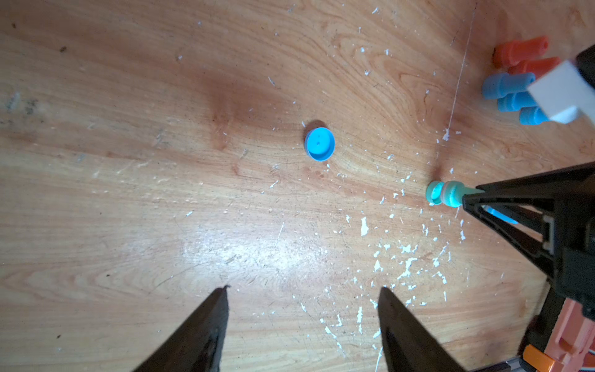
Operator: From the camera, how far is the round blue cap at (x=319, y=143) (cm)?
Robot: It's roughly 18.1 centimeters from the lens.
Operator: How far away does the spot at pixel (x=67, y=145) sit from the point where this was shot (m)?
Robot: Approximately 0.123 meters.
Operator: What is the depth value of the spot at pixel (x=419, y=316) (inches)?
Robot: Somewhere near 11.5 inches.
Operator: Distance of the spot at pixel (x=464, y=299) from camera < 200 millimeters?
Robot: no
